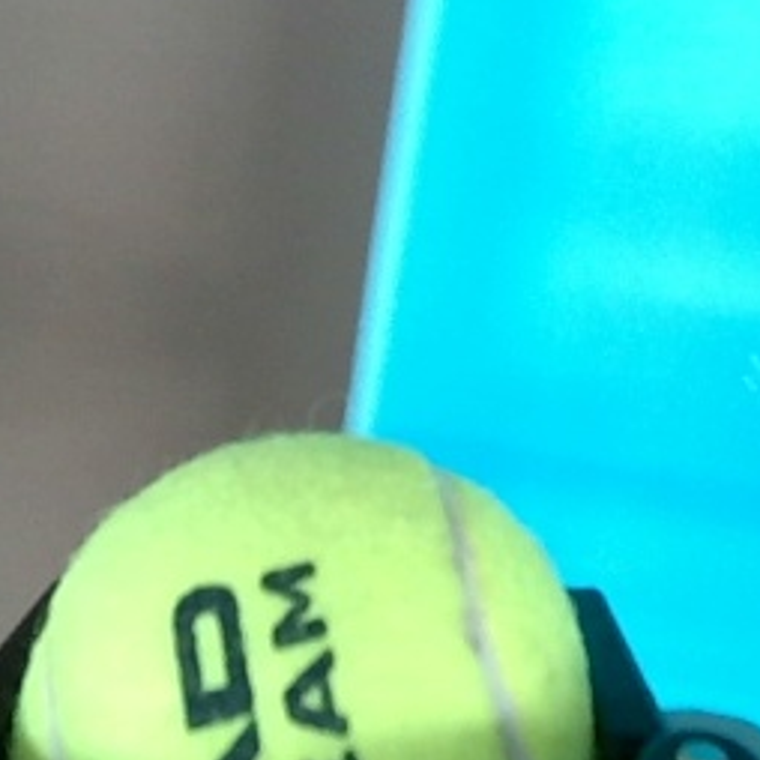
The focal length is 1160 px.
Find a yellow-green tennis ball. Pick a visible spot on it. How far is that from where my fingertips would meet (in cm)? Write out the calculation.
Where the fingertips would meet: at (335, 639), depth ≈ 16.4 cm
Yellow-green tennis ball: at (306, 689), depth ≈ 10.7 cm
Forward = object depth - fingertip depth = 10.7 - 16.4 = -5.7 cm
Right of the fingertips ≈ 0.1 cm
Down from the fingertips ≈ -1.6 cm
Total distance = sqrt(forward^2 + right^2 + down^2) = sqrt((-5.7)^2 + 0.1^2 + (-1.6)^2) = 5.9 cm
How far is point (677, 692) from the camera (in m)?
0.400
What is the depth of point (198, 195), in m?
0.348
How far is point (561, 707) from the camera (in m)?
0.116
